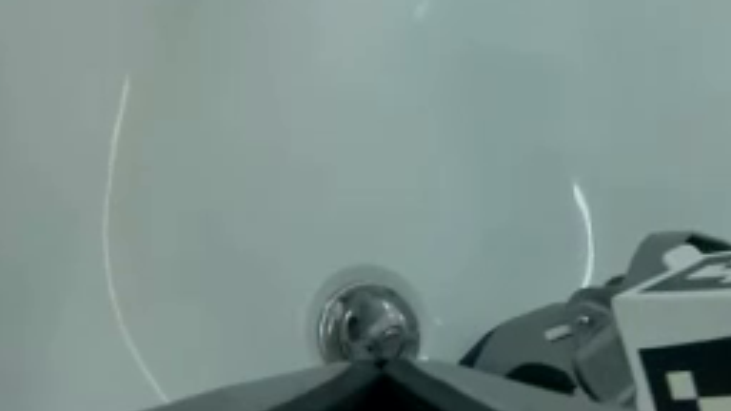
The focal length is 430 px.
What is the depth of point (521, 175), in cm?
34.8
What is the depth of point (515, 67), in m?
0.39
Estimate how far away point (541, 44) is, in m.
0.41
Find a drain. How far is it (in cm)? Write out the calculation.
Position in the image: (366, 321)
Edges: (318, 322), (415, 322)
Size in the image = 415 - 318 = 97 px
Physical size ≈ 6.7 cm
Distance = focal length × physical size / size in the image = 430 × 6.7 / 97 = 29.7 cm
